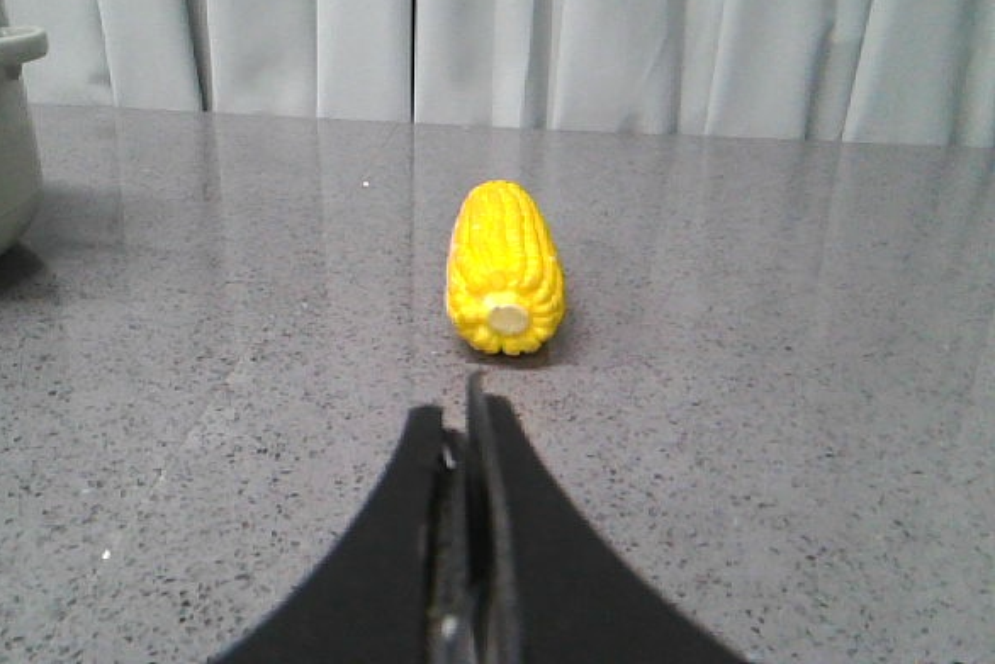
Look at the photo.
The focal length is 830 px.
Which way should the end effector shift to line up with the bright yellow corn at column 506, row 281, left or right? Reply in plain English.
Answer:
In this image, the bright yellow corn at column 506, row 281 sits on the gripper's right.
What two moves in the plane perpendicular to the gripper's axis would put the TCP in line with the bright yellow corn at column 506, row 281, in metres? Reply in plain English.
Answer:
The in-plane displacement from the gripper axis to the bright yellow corn at column 506, row 281 amounts to 0.020 m right and 0.066 m down.
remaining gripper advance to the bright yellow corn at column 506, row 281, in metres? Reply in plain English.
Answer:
Measured along the approach axis, the fingertips are short of the bright yellow corn at column 506, row 281 by 0.216 m.
